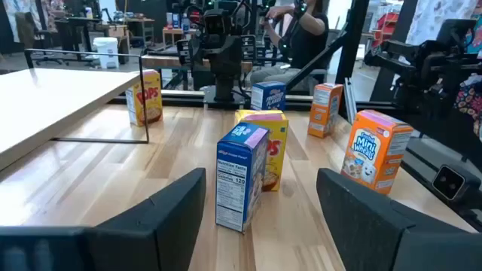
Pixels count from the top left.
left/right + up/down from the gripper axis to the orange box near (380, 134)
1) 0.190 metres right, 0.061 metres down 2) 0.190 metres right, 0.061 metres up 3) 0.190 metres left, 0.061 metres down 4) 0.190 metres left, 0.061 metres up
1
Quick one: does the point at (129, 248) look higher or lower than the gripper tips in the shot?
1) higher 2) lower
2
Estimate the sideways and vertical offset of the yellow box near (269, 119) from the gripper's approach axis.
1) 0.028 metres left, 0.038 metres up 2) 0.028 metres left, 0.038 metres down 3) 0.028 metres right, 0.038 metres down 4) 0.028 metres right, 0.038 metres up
3
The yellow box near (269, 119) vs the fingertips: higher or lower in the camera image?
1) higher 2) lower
1
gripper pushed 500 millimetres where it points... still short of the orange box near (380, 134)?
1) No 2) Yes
1
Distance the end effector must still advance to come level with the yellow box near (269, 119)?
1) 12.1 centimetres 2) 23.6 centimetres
2
